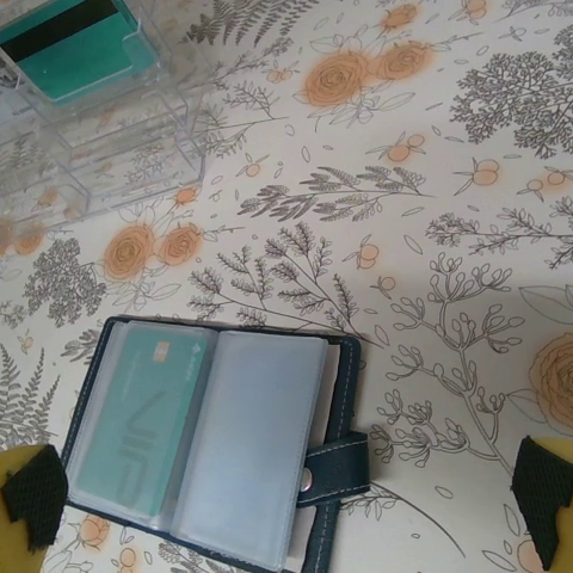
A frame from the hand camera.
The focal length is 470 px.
| finger alignment to the card holder seen at column 253, row 542 | left: 1.3 centimeters, down: 10.0 centimeters |
| hand lateral shift for the teal credit card seen at column 136, row 441 | left: 7.4 centimeters |
